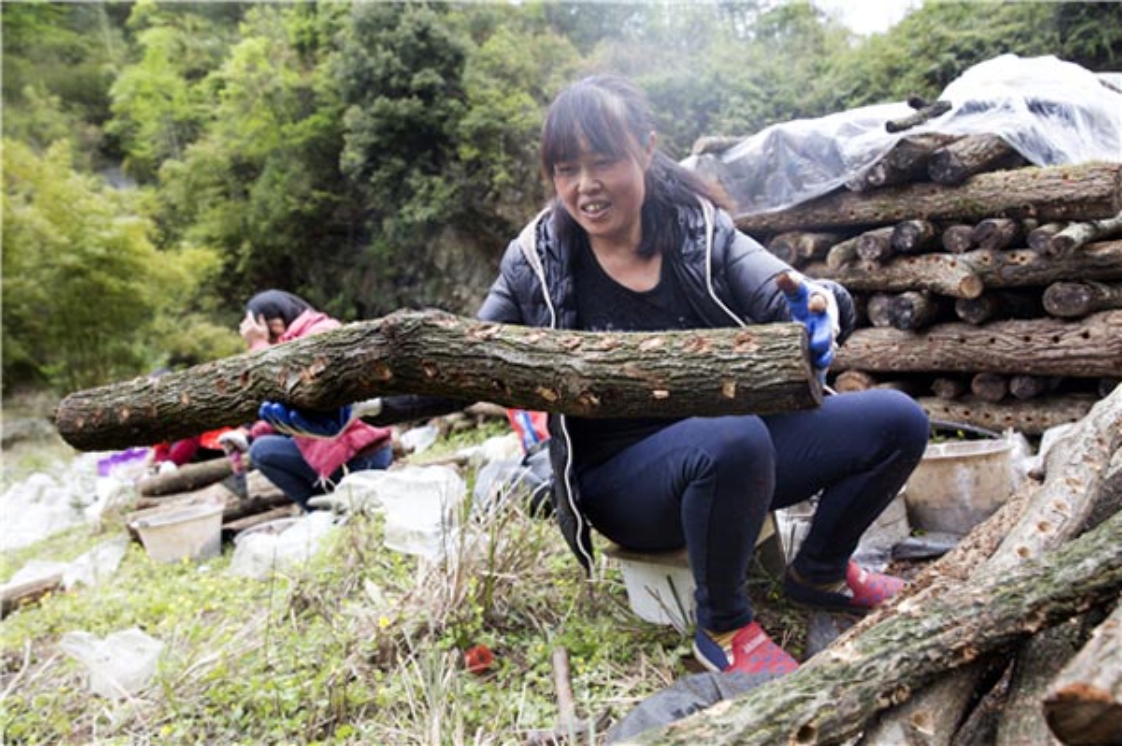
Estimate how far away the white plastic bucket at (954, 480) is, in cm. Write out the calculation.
Edge pixels: (905, 487), (1016, 487)
Real span: about 34.3 cm
Apparent span = 1016 - 905 = 111 px
Focal length: about 740 px
Depth = focal length * real span / apparent span = 740 * 34.3 / 111 = 228.7 cm
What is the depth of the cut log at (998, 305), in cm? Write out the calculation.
Edge pixels: (954, 312), (1041, 300)
Real span: about 38.8 cm
Apparent span = sqrt((1041 - 954)^2 + (312 - 300)^2) = 88 px
Depth = focal length * real span / apparent span = 740 * 38.8 / 88 = 326.3 cm
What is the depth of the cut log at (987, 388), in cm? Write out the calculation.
Edge pixels: (970, 387), (1009, 387)
Real span: about 17.6 cm
Apparent span = 1009 - 970 = 39 px
Depth = focal length * real span / apparent span = 740 * 17.6 / 39 = 333.9 cm
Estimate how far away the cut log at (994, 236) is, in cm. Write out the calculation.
Edge pixels: (971, 234), (1023, 234)
Real span: about 21.8 cm
Apparent span = 1023 - 971 = 52 px
Depth = focal length * real span / apparent span = 740 * 21.8 / 52 = 310.2 cm
